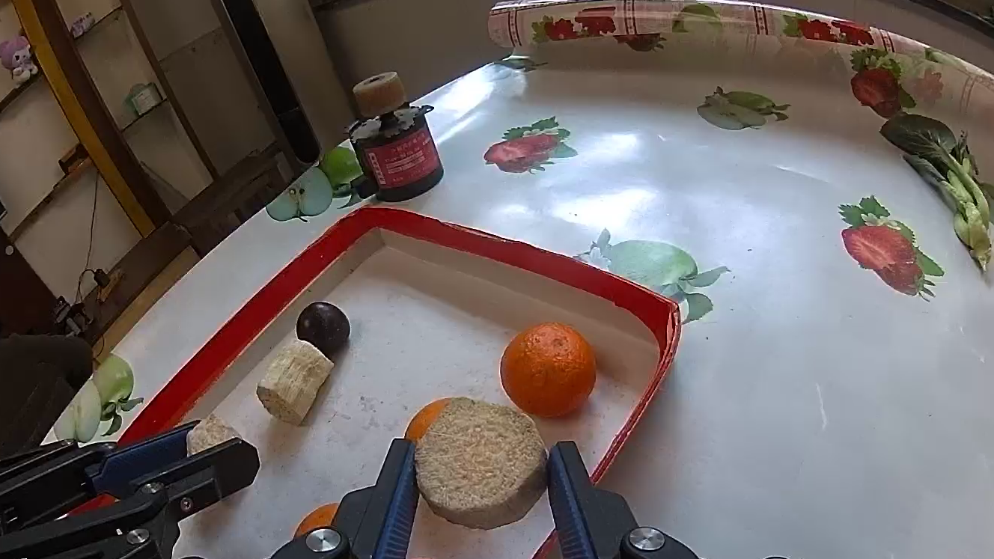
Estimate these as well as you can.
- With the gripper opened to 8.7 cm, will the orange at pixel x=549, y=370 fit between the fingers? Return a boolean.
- true
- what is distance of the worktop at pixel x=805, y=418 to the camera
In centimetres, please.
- The camera is 15.1 cm from the worktop at pixel x=805, y=418.
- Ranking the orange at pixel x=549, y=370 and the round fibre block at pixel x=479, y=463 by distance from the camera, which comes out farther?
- I'd go with the orange.
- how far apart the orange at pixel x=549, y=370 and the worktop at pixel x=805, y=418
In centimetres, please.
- Estimated: 11.0 cm.
